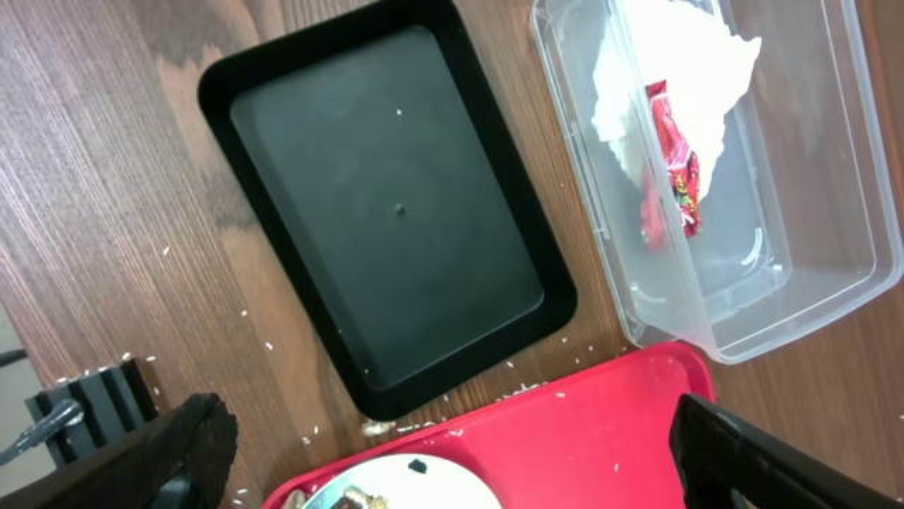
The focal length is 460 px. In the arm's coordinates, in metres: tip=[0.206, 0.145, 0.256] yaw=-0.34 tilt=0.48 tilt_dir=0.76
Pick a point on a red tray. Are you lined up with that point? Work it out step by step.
Red tray: pixel (562, 446)
Where the gripper would land: (372, 286)
Gap right in the picture ≈ 0.165 m
Gap up in the picture ≈ -0.143 m
Picture right, in the arm's axes = (cos(yaw), sin(yaw)) = (cos(-0.34), sin(-0.34)) = (0.943, -0.333)
Picture up, in the arm's axes = (-sin(yaw), cos(yaw)) = (0.333, 0.943)
Move = gap right * picture right + gap up * picture up = 0.165 * (0.943, -0.333) + (-0.143) * (0.333, 0.943) = (0.108, -0.190) m
Target = tip + move = (0.206, 0.145) + (0.108, -0.190) = (0.314, -0.045) m
Distance to move = sqrt(0.108^2 + (-0.190)^2) = 0.219 m
Lined up (within 0.02 m)? 0.219 >= 0.02, so no
